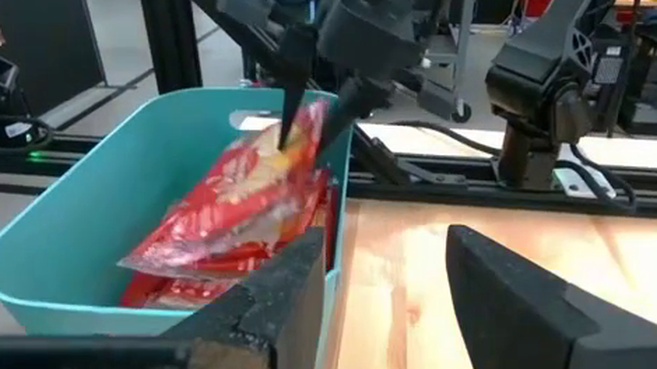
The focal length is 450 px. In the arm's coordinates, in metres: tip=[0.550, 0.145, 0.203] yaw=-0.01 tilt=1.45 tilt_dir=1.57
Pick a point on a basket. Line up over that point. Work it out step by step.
Basket: at (73, 234)
Spot straight below the gripper: below the picture
Gap right in the picture ≈ -0.186 m
Gap up in the picture ≈ 0.147 m
Picture right, in the arm's axes = (cos(yaw), sin(yaw)) = (cos(-0.01), sin(-0.01)) = (1.000, -0.010)
Picture up, in the arm's axes = (-sin(yaw), cos(yaw)) = (0.010, 1.000)
Move = gap right · picture right + gap up · picture up = -0.186 · (1.000, -0.010) + 0.147 · (0.010, 1.000) = (-0.185, 0.149) m
Target = tip + move = (0.550, 0.145) + (-0.185, 0.149) = (0.365, 0.294) m
Distance to move = √((-0.185)² + 0.149²) = 0.238 m
Lined up already (within 0.02 m)? 0.238 ≥ 0.02, so no
